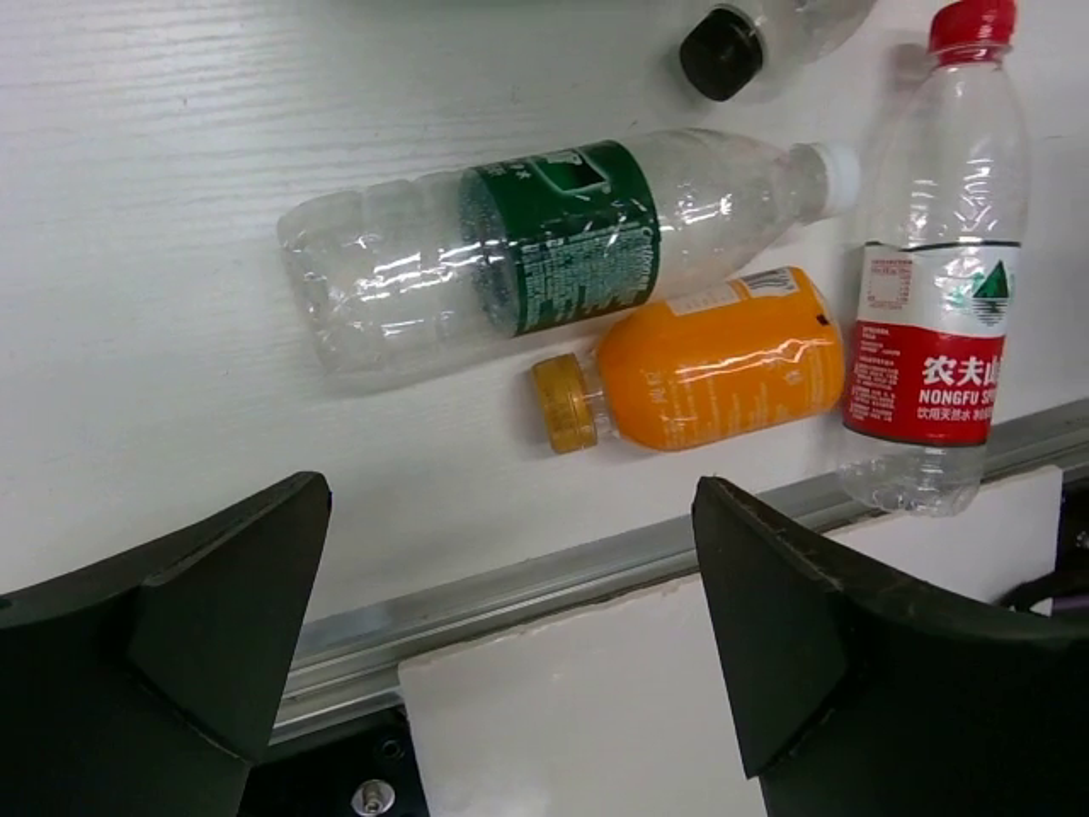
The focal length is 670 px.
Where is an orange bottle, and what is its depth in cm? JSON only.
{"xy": [735, 358], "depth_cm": 24.9}
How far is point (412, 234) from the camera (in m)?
0.242
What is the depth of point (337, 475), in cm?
27.7
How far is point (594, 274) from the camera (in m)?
0.227
